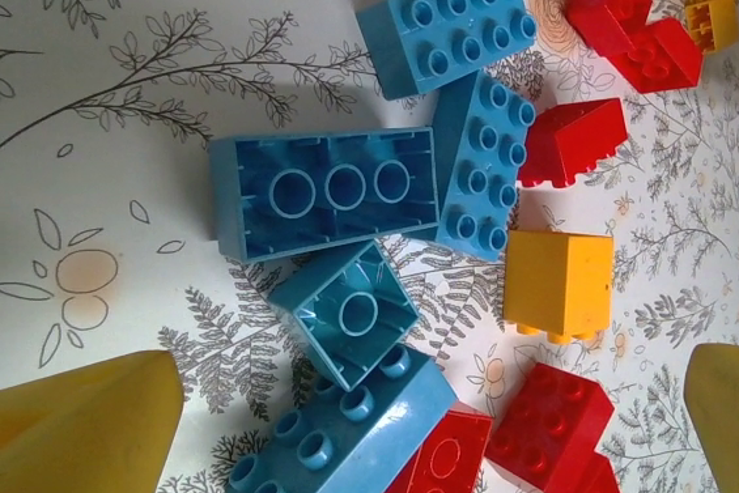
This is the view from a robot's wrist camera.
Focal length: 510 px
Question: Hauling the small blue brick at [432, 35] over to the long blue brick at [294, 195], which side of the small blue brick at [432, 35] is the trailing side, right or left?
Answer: Right

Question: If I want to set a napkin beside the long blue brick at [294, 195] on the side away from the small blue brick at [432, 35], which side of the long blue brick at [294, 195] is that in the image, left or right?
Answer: Left

